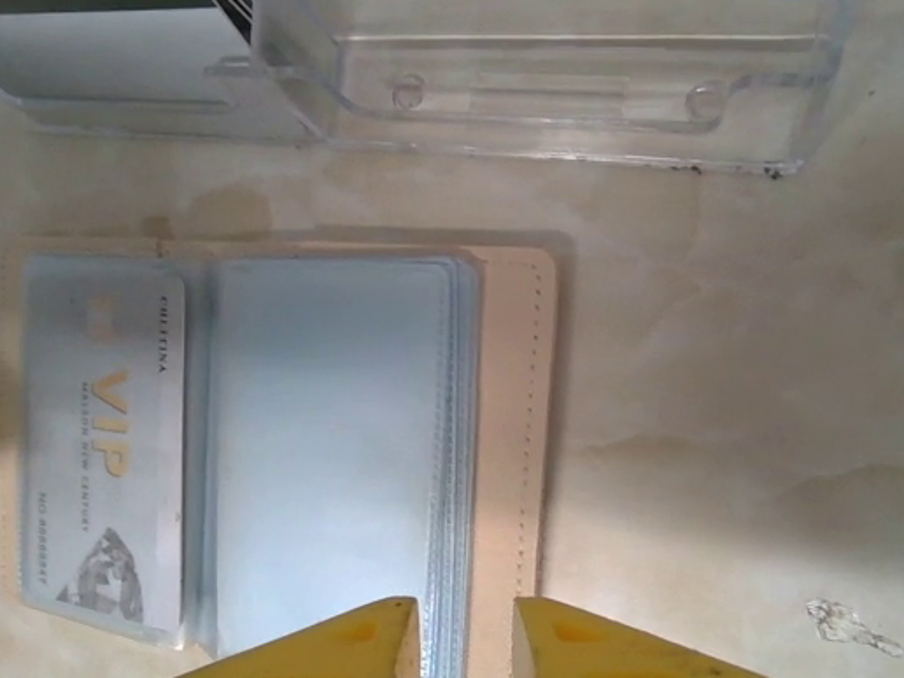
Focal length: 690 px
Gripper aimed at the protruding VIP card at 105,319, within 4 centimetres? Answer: No.
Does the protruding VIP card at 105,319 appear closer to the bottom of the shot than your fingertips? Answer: No.
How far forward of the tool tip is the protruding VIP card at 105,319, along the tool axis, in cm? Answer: 9.6 centimetres.
